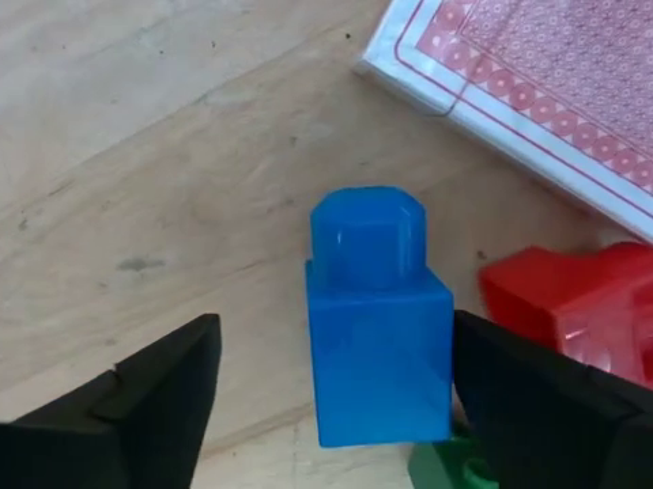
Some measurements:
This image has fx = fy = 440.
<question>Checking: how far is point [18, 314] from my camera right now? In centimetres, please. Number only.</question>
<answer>12.6</answer>
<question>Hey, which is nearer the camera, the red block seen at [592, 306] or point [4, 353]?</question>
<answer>red block seen at [592, 306]</answer>
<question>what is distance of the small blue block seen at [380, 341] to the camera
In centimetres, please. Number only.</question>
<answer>10.0</answer>
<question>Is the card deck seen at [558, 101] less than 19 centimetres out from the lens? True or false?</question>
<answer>true</answer>
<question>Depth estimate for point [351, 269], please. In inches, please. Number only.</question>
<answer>4.0</answer>
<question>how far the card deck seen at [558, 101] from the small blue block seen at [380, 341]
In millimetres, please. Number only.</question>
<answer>65</answer>
